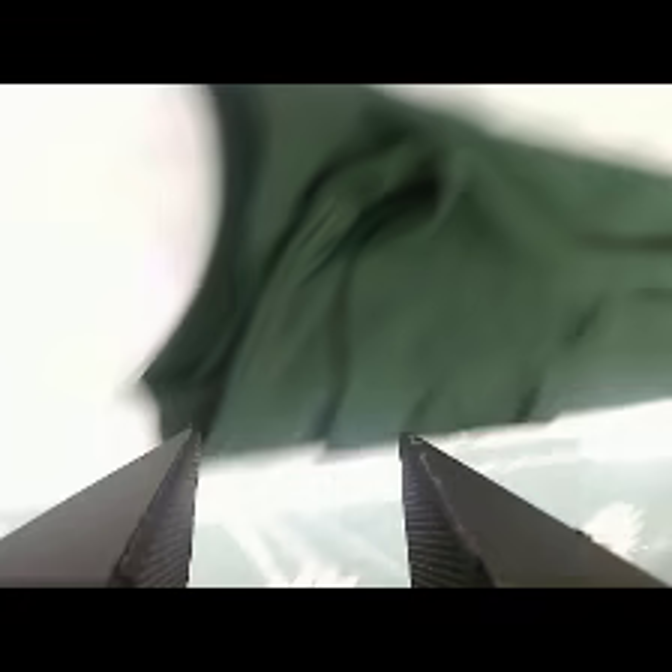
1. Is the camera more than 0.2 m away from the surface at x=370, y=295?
Yes.
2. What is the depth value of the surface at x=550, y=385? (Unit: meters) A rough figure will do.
Seen from the camera, the surface at x=550, y=385 lies at a depth of 0.46 m.
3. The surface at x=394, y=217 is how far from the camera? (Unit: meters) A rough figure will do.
Seen from the camera, the surface at x=394, y=217 lies at a depth of 0.33 m.
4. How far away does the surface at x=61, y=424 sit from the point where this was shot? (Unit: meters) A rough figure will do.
From the lens, the surface at x=61, y=424 is about 0.29 m away.
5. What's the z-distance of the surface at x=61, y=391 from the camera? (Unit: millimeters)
The range from the camera to the surface at x=61, y=391 is 282 mm.
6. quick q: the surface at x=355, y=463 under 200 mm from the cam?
No.
